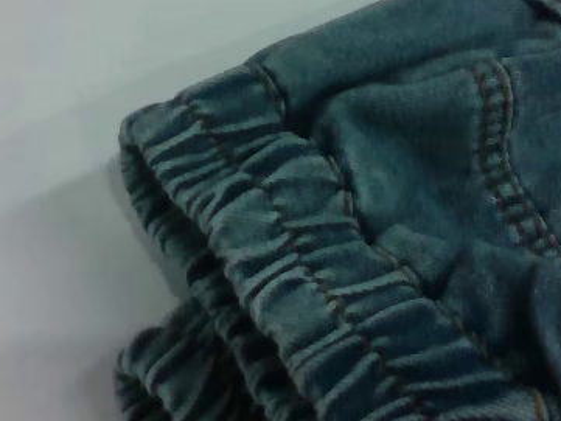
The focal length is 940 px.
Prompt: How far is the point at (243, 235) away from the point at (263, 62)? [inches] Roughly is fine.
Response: 2

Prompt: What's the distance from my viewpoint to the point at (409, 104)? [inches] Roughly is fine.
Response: 10

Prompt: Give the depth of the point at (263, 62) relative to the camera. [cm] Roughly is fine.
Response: 24

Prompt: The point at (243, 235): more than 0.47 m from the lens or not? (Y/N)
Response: N

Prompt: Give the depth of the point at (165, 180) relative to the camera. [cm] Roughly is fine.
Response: 23

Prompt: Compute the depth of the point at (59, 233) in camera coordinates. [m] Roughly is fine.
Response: 0.25

